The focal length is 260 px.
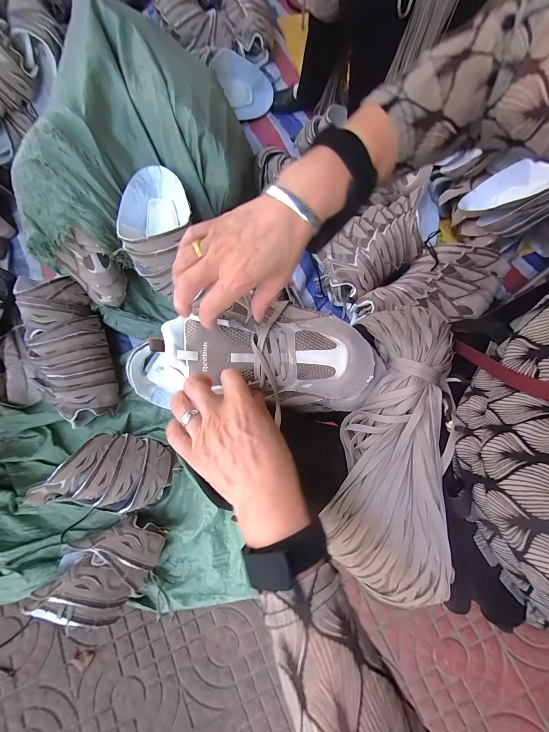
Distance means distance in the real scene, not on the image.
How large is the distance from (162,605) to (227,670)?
0.23 metres

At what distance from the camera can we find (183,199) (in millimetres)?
660

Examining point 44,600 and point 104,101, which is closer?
point 44,600

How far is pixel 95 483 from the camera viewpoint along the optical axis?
0.60m

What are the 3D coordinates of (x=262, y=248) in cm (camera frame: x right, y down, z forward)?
(-1.1, -10.0, 22.2)

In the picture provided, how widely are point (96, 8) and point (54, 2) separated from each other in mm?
1142

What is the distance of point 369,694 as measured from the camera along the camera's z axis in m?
0.15

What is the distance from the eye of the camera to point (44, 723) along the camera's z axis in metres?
0.63

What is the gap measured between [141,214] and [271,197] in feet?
2.05

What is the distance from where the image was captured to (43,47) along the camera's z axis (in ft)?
2.69

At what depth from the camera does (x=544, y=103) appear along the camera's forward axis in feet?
0.59

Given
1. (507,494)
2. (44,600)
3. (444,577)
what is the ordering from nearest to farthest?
1. (507,494)
2. (444,577)
3. (44,600)

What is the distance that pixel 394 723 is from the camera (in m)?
0.14

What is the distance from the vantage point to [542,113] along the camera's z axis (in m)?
0.18

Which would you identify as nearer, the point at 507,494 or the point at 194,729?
the point at 507,494

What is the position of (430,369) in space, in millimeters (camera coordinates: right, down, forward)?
(170, 4, 284)

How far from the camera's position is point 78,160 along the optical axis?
61.2 cm

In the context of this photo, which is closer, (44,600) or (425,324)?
(425,324)

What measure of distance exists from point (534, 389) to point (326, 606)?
0.675 feet

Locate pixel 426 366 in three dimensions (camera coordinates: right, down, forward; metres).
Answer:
(0.166, 0.000, 0.284)

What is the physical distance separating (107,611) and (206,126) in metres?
1.16

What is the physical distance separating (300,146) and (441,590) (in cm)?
123.4

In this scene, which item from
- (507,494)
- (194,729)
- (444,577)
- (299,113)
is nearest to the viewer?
(507,494)
